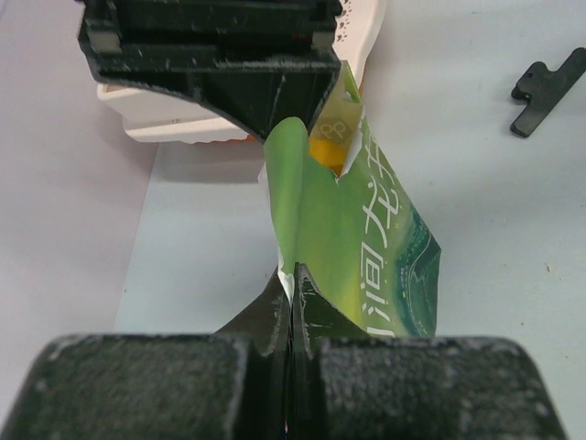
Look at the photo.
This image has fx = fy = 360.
Q: Depth estimate for point x=517, y=104, please.
A) 18.1 centimeters
B) 80.8 centimeters
C) 38.3 centimeters
A: C) 38.3 centimeters
Q: How far from the camera would you say point x=244, y=300 is?
A) 49.4 centimeters
B) 87.3 centimeters
A: A) 49.4 centimeters
Q: Find the distance between point x=548, y=357 and the camera.
A) 104.2 centimeters
B) 32.2 centimeters
C) 187.5 centimeters
D) 57.9 centimeters
A: B) 32.2 centimeters
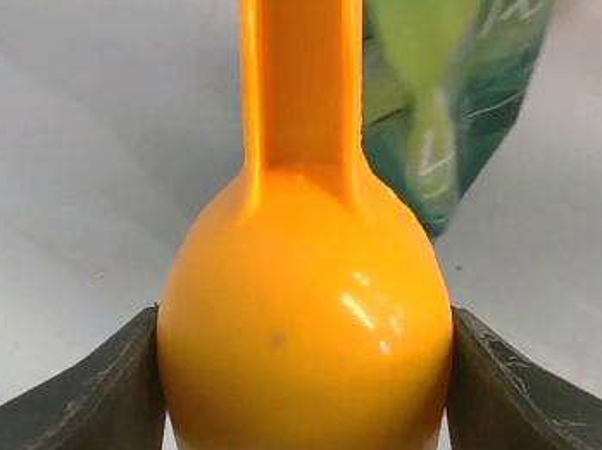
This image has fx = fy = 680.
Q: Depth estimate for point x=225, y=280, please.
A) 6.7 centimeters
B) 11.9 centimeters
C) 21.3 centimeters
A: B) 11.9 centimeters
Q: How far from the camera would you say point x=354, y=28 is?
A) 22.1 centimeters
B) 11.3 centimeters
A: B) 11.3 centimeters
Q: Find the distance between point x=316, y=269 and the camera.
A) 7.8 centimeters
B) 11.6 centimeters
A: B) 11.6 centimeters
